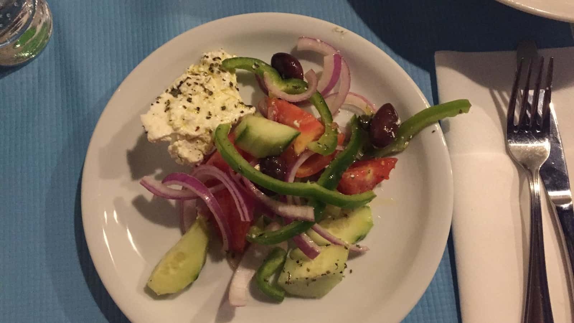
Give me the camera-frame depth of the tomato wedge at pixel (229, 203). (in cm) approximately 32.0 cm
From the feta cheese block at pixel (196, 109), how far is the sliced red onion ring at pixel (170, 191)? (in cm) approximately 5.3 cm
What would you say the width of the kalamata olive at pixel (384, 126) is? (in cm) approximately 1.7 cm
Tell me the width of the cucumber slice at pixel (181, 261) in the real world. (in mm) approximately 23 mm
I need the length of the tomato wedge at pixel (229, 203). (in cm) approximately 7.2 cm
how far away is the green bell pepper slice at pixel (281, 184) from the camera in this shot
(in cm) approximately 30.4 cm
